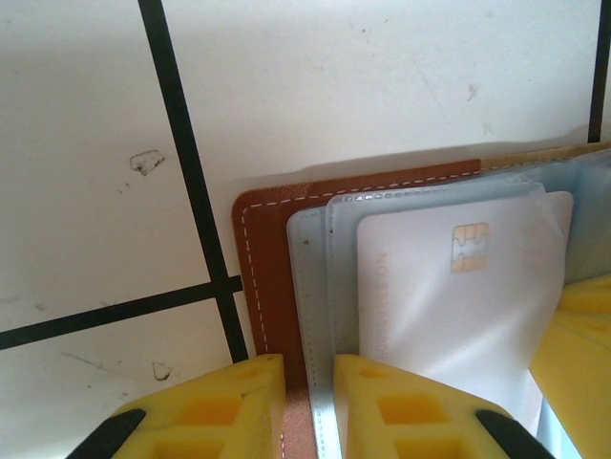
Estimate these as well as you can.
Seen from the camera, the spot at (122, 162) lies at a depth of 0.07 m.
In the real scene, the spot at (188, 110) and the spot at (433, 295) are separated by 0.07 m, point to point.
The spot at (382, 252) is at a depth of 0.08 m.
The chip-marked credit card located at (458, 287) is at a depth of 0.09 m.
